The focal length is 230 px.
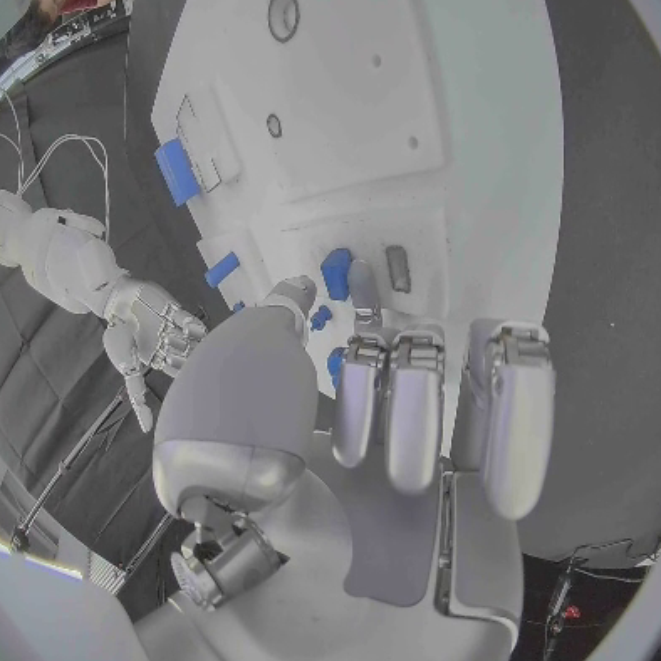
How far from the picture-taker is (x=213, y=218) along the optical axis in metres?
0.242

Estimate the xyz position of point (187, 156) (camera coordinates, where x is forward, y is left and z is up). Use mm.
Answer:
(189, 157, 150)

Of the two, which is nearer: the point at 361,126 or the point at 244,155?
the point at 361,126

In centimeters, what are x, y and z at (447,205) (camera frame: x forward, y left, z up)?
(9.1, -5.5, 4.5)

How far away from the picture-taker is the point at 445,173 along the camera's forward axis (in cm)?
8.4

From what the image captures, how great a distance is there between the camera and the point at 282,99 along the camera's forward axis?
0.320 feet

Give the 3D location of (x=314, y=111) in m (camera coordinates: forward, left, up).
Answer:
(0.093, 0.007, 0.088)

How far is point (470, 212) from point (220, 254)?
0.862 ft

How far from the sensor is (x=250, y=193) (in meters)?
0.172

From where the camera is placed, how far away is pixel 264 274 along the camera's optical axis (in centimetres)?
22.7

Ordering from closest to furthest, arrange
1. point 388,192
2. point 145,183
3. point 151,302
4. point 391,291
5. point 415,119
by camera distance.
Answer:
point 415,119 → point 388,192 → point 391,291 → point 151,302 → point 145,183

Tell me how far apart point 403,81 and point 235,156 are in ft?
0.469

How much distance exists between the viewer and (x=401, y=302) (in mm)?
133

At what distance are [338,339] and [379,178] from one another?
0.465ft

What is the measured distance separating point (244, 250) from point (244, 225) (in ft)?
0.067

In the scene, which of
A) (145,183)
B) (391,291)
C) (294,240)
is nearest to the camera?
(391,291)

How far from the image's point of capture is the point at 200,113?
12.5 cm

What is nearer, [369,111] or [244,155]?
[369,111]

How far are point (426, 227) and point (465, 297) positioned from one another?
41mm

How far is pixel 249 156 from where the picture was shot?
14.7 cm

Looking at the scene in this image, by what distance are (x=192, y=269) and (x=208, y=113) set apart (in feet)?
1.435

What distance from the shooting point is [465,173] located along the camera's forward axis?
0.078 meters

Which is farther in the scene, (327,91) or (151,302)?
(151,302)
